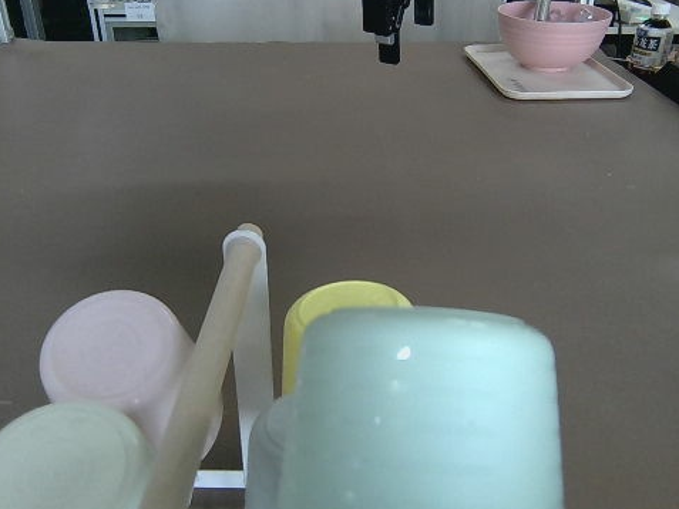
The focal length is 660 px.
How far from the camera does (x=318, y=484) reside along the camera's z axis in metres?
0.122

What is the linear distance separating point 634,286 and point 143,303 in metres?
0.457

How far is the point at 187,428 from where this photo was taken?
21.2 cm

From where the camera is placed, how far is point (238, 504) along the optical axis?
391 millimetres

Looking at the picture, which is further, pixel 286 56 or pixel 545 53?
pixel 286 56

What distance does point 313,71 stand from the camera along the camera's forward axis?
1.156m

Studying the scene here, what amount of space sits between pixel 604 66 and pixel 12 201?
96.9 centimetres

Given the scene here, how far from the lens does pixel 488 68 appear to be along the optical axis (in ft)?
3.795

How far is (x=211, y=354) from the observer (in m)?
0.241

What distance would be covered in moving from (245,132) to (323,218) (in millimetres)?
269

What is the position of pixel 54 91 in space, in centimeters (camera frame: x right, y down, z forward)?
(-45.6, -26.2, 105.6)

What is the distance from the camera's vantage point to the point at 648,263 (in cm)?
61.5

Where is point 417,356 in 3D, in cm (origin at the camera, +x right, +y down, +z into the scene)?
(1.5, 1.9, 12.6)

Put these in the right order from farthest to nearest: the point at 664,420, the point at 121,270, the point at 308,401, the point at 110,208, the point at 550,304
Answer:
1. the point at 110,208
2. the point at 121,270
3. the point at 550,304
4. the point at 664,420
5. the point at 308,401

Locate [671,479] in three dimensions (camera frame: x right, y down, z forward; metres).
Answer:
(0.204, 0.139, 0.405)

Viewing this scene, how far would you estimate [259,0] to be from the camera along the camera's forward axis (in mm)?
1832

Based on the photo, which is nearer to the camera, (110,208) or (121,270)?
(121,270)

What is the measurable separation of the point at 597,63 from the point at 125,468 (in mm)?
1168

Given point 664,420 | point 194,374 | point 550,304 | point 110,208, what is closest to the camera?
point 194,374

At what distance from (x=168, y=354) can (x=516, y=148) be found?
68.0 centimetres

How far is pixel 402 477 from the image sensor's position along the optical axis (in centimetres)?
11.5

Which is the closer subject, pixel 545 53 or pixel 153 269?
pixel 153 269

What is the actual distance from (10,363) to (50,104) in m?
0.622
